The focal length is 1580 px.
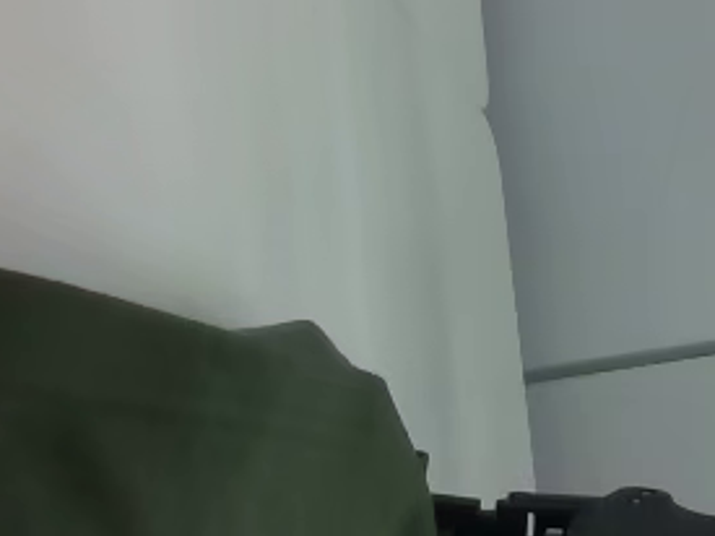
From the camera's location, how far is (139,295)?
424 mm

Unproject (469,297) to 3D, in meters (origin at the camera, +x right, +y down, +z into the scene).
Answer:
(0.055, 0.015, 0.771)

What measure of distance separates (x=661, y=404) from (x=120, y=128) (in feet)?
1.613

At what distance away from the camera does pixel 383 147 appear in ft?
2.204

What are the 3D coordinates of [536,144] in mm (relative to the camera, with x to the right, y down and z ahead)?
(103, -71, 907)

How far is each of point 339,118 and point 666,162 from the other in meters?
0.313

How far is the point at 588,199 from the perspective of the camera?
2.918 ft

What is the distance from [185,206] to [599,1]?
506 millimetres

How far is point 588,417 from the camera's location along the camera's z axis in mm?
864

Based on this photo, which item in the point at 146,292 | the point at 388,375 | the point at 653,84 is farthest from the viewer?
the point at 653,84

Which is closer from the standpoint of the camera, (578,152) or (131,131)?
(131,131)

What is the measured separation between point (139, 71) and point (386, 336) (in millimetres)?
210

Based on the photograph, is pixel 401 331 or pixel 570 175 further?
pixel 570 175

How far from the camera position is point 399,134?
703 mm

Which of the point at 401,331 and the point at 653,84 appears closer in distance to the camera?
the point at 401,331

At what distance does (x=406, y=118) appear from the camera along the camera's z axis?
0.718 meters

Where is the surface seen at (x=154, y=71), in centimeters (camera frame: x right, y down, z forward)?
(-5.8, -5.6, 45.9)

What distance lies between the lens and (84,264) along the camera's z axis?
398 millimetres

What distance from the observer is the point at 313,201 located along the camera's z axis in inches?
22.58

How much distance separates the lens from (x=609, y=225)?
882 millimetres

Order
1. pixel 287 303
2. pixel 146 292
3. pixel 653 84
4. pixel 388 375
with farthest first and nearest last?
pixel 653 84, pixel 388 375, pixel 287 303, pixel 146 292

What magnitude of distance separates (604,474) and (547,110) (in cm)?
21.2

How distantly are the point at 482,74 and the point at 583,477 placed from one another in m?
0.231
